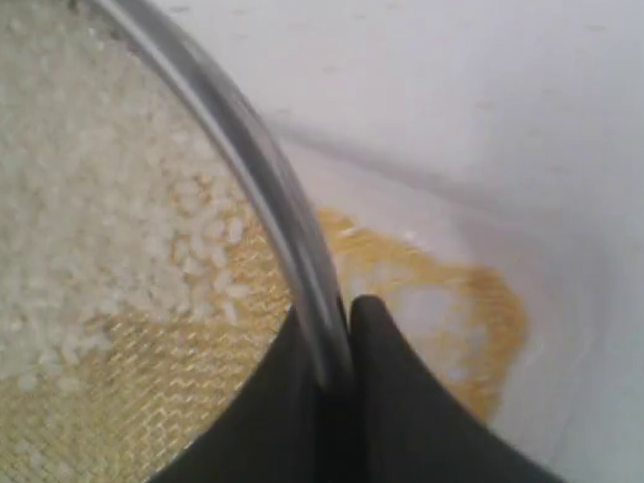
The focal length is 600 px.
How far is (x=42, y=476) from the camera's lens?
0.510ft

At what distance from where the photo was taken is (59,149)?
137mm

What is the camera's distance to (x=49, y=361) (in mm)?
149

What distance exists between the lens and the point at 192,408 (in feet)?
0.476

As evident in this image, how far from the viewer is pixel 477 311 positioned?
7.06 inches

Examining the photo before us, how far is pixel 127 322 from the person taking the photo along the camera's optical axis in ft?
0.473

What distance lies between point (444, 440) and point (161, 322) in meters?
0.084

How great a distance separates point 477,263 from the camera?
0.581 feet

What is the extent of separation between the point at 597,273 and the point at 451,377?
0.052 metres

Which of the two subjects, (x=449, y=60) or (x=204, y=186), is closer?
(x=204, y=186)

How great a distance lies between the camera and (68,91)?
13.3cm

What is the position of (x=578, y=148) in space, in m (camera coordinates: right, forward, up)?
(0.072, 0.169, 0.026)

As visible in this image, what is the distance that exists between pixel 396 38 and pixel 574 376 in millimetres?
111

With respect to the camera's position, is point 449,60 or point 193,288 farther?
point 449,60

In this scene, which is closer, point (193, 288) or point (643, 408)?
point (193, 288)

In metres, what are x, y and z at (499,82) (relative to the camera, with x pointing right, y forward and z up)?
(0.051, 0.171, 0.045)

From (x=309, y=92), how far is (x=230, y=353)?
0.285 feet

